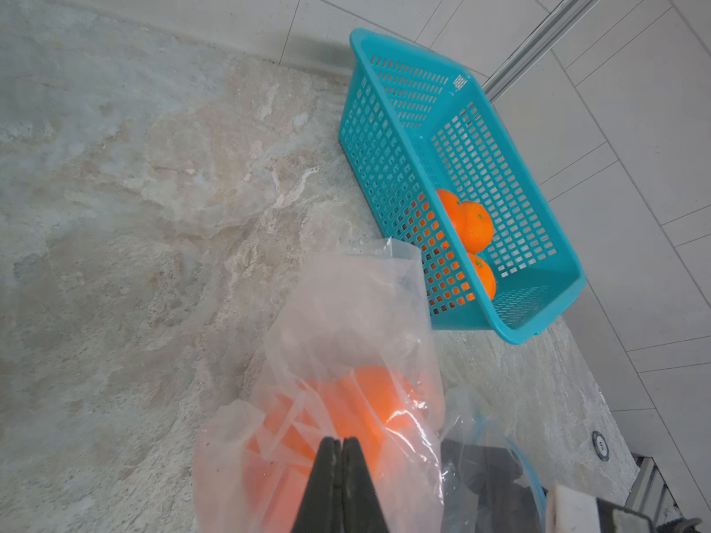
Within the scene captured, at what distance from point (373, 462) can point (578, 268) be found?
0.42m

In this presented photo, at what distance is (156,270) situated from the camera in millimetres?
228

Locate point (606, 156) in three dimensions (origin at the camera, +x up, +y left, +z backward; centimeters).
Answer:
(18.1, -44.0, -54.4)

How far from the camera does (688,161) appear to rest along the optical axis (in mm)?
474

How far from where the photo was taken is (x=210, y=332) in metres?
0.23

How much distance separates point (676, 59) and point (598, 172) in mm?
162

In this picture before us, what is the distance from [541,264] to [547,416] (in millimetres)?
205

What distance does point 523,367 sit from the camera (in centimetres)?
44.2

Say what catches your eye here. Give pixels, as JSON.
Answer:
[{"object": "clear zip-top plastic bag", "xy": [345, 319]}]

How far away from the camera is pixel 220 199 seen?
0.28 metres

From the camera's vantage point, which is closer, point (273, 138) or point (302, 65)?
point (273, 138)

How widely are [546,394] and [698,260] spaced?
0.31 metres

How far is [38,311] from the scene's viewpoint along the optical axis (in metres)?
0.18

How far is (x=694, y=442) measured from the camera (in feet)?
1.65

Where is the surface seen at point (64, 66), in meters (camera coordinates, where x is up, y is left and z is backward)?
(0.160, 0.247, -0.249)

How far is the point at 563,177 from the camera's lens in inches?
23.38

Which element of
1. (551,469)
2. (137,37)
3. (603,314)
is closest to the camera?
(137,37)

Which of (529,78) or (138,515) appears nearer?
(138,515)
